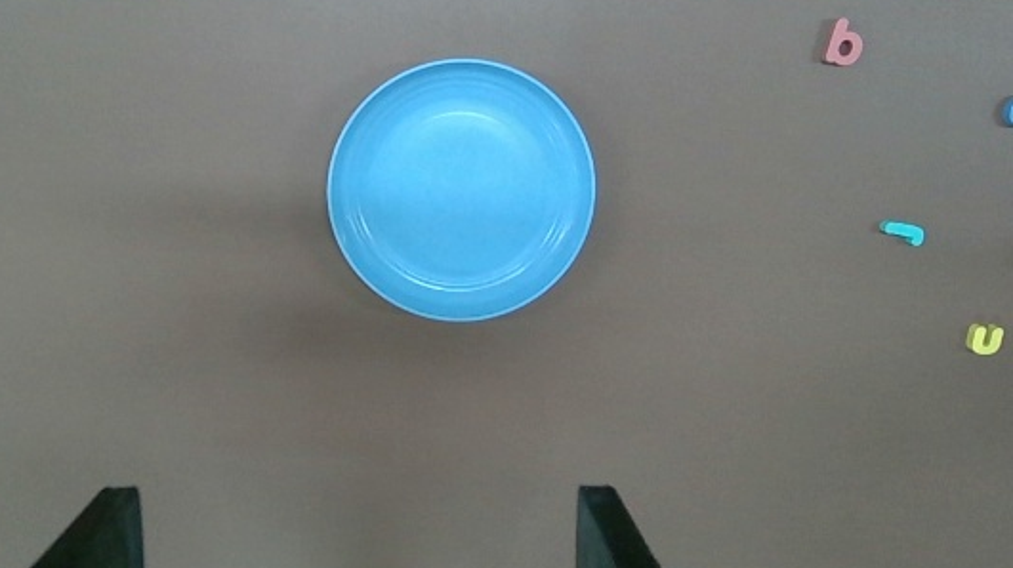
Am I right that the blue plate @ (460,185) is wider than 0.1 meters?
Yes
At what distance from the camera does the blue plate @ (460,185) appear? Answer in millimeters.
Roughly 562 millimeters from the viewpoint.
